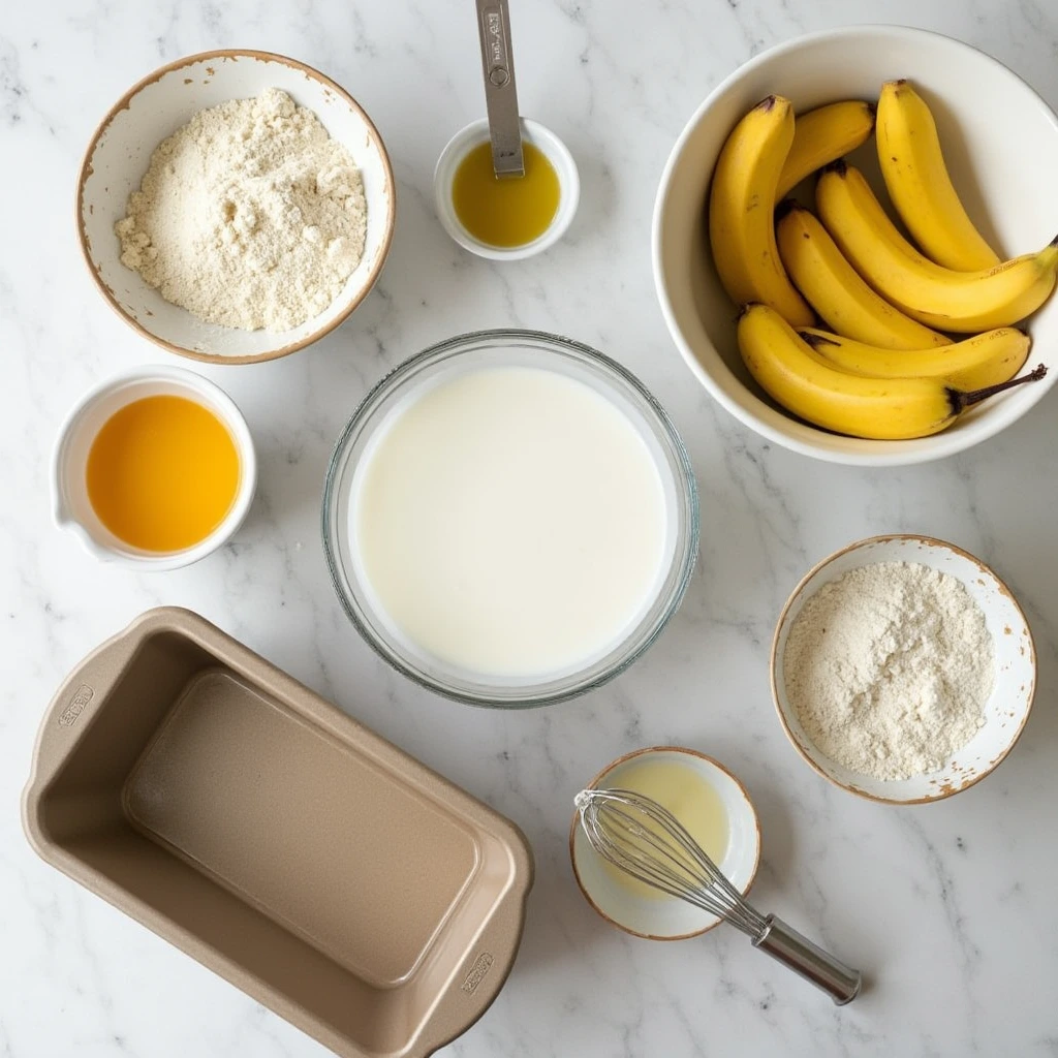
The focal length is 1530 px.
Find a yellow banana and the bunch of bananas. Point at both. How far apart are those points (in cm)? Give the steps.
Yellow banana: at (846, 390), depth ≈ 75.5 cm
Bunch of bananas: at (865, 271), depth ≈ 79.5 cm
Gap across the image ≈ 6.7 cm
Depth gap = 79.5 - 75.5 = 4.0 cm
Straight-line distance = √(gap across the image² + depth gap²) = √(6.7² + 4.0²) = 7.8 cm
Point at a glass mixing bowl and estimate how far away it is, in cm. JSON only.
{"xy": [449, 368], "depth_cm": 83.0}
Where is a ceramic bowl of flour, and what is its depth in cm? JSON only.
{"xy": [131, 165], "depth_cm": 81.3}
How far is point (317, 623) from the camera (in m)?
0.84
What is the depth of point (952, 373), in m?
0.76
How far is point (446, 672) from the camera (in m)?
0.81
